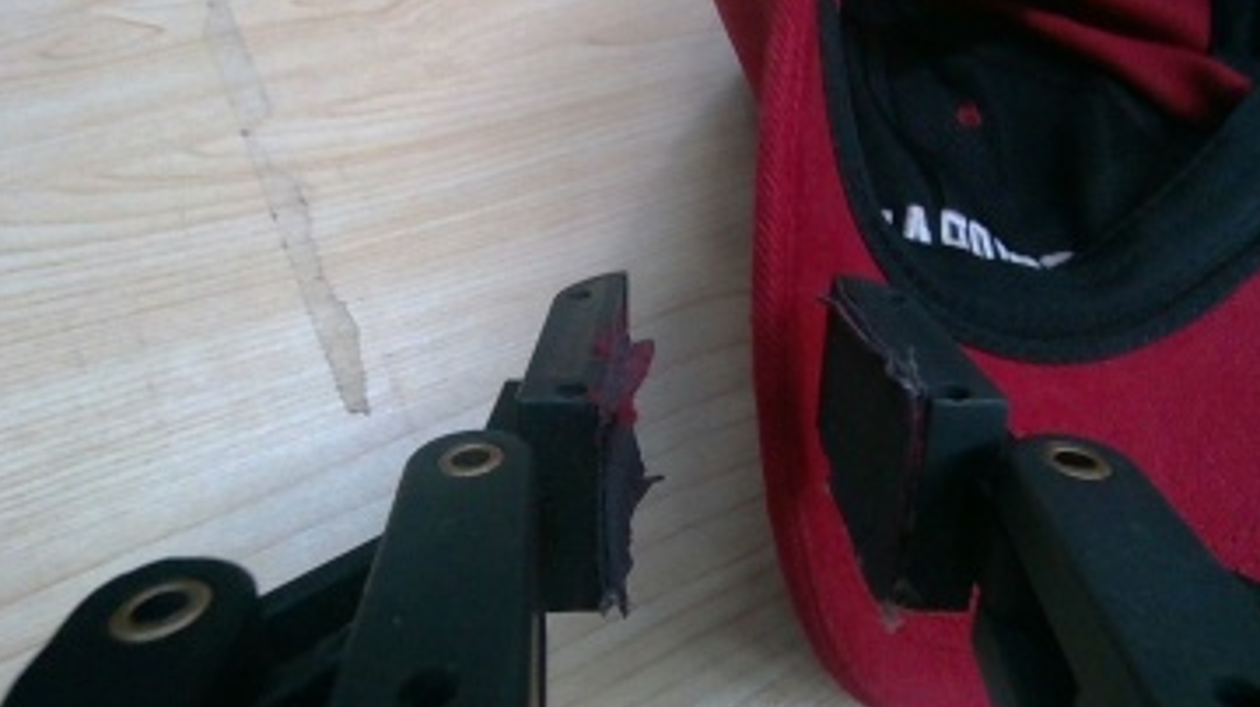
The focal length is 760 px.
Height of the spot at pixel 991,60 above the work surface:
0.6 inches
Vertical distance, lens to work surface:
6.6 inches
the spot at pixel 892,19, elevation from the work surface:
0.7 inches
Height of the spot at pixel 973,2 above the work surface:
0.9 inches
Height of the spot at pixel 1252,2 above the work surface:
1.7 inches
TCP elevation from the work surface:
2.8 inches
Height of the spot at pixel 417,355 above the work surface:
0.0 inches
